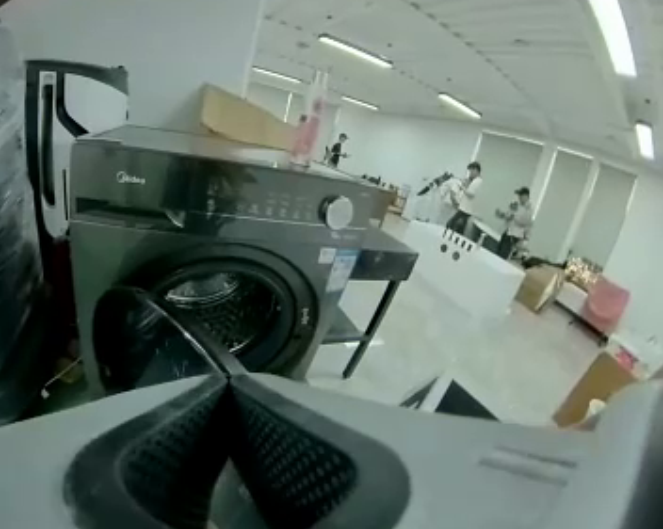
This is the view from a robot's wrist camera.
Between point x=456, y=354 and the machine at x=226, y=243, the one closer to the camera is the machine at x=226, y=243.
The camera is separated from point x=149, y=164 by 14 in.
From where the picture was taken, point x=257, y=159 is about 20 in away.
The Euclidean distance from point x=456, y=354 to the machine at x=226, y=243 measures 96 in.
